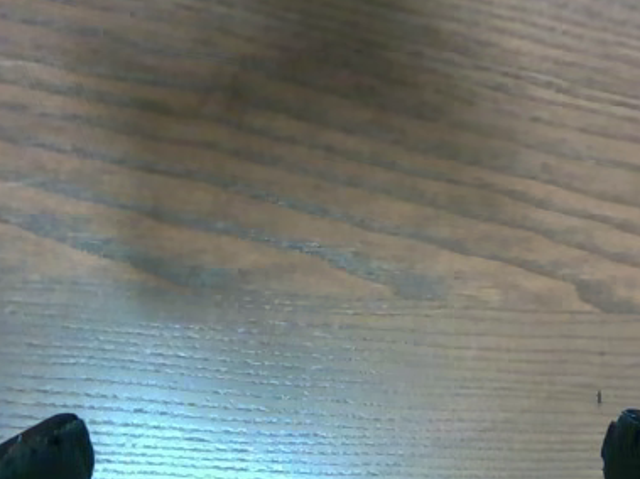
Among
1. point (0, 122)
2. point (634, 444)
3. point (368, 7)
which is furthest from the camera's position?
point (368, 7)

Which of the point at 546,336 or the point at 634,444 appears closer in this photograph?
the point at 634,444

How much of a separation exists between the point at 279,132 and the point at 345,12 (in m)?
0.053

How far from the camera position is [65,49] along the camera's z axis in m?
0.194

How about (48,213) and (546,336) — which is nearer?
(48,213)

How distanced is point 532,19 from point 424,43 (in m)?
0.049

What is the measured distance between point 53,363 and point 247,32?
0.443ft

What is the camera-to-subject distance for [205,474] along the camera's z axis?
197mm

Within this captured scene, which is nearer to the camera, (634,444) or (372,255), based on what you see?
(634,444)

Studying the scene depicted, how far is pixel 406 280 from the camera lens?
211 mm

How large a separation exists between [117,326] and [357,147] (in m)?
0.108

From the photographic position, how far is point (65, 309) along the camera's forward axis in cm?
19.1

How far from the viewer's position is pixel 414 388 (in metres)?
0.210

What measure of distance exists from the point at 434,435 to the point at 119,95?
6.77 inches

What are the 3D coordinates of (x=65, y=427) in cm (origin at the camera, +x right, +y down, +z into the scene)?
(-4.0, 3.0, 8.9)

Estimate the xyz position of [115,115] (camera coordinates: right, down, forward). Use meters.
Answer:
(-0.071, -0.043, 0.196)

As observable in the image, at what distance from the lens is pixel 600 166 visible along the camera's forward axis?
0.226m

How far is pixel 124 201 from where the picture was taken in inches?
7.68

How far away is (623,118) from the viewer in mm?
228

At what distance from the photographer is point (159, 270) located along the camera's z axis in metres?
0.196

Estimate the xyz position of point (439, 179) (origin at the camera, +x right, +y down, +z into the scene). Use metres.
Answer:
(0.047, -0.024, 0.214)

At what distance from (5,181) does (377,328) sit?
139 mm

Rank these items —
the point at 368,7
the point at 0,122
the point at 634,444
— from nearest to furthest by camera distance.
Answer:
the point at 634,444 < the point at 0,122 < the point at 368,7
